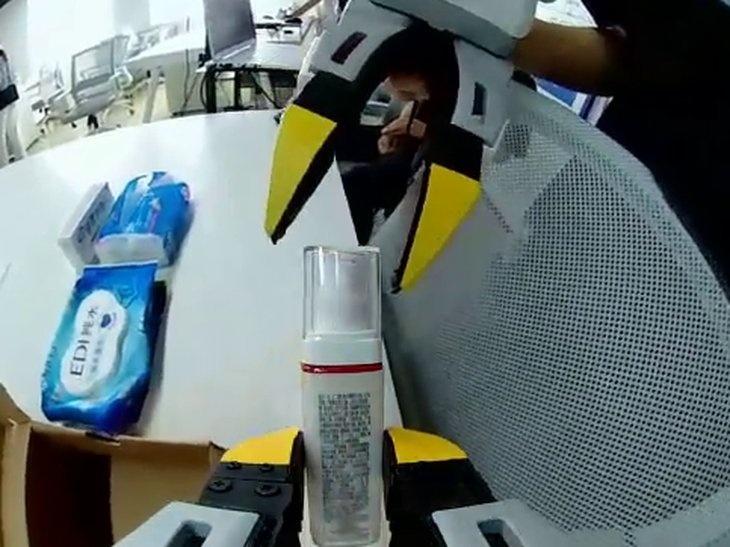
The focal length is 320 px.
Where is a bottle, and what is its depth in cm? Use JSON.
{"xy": [342, 375], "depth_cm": 10.1}
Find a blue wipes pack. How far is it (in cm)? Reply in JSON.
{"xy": [100, 357], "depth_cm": 22.2}
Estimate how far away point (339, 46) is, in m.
0.101
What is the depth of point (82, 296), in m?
0.253
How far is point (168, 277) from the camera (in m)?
0.328
